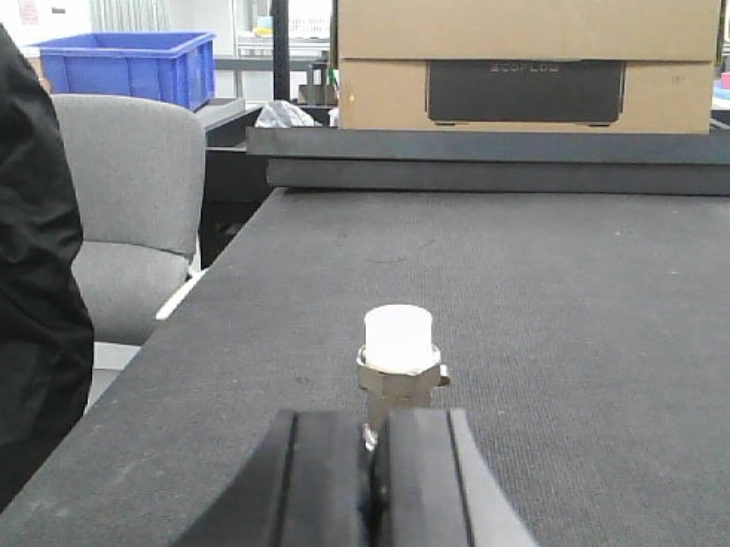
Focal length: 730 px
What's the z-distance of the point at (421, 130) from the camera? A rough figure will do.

The point at (421, 130) sits about 98 cm away.

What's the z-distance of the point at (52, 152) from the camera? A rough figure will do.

The point at (52, 152) sits about 73 cm away.

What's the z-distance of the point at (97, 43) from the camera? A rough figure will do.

The point at (97, 43) sits about 172 cm away.

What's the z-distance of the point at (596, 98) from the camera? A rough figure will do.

The point at (596, 98) sits about 97 cm away.

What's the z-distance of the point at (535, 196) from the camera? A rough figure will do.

The point at (535, 196) sits about 83 cm away.

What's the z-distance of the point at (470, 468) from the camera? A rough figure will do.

The point at (470, 468) sits about 9 cm away.

